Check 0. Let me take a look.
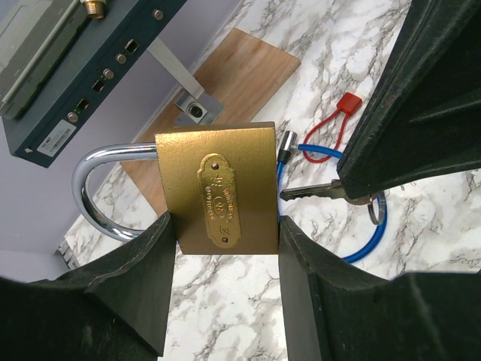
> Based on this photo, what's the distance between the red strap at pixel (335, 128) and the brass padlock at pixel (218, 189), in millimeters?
457 mm
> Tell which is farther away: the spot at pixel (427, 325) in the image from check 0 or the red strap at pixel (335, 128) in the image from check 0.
The red strap at pixel (335, 128) in the image from check 0
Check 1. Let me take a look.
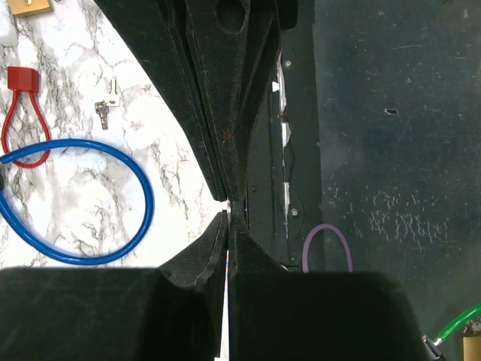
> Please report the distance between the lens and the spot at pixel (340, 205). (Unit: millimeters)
489 mm
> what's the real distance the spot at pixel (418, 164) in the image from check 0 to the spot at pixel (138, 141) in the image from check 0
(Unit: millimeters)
722 mm
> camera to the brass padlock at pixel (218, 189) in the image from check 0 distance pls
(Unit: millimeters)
126 mm
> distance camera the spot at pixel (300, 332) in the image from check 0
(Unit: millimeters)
81 mm
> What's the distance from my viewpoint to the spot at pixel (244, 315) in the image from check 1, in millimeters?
31 mm
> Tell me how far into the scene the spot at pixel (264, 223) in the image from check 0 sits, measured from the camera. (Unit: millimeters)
134 mm
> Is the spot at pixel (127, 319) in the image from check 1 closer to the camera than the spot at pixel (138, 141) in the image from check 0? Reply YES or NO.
YES
